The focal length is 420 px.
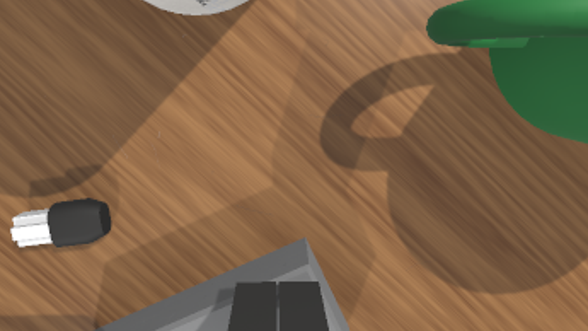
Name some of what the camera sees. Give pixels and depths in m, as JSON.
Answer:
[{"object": "plug", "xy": [63, 224], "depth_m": 0.154}]

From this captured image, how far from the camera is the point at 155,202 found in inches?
6.52

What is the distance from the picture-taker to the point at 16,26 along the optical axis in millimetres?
148

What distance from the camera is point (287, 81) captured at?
15.6 cm

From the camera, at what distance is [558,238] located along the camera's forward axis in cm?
17.4

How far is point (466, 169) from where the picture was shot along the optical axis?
0.545 feet

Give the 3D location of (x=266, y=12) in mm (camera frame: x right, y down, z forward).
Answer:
(-11, -58, 150)

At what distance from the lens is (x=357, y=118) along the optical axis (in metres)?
0.160

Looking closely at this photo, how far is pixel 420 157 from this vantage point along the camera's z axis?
16.5 cm

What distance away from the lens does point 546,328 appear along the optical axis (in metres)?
0.183

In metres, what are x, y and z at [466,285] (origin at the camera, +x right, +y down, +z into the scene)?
(0.067, 0.046, 0.177)
